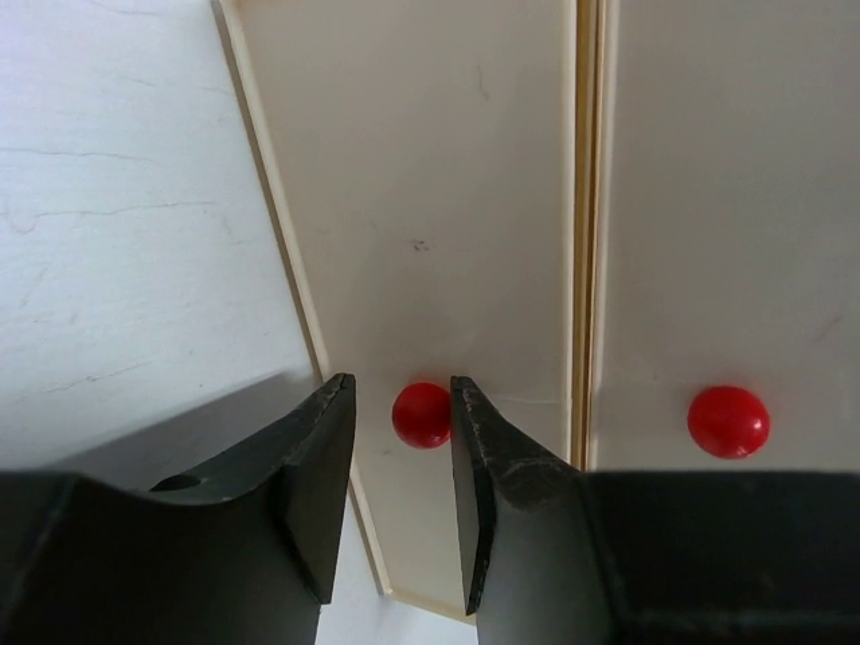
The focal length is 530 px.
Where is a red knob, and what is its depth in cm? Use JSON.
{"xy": [727, 417], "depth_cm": 13.6}
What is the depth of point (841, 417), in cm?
13.2
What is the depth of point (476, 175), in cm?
12.3
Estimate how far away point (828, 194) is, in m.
0.109
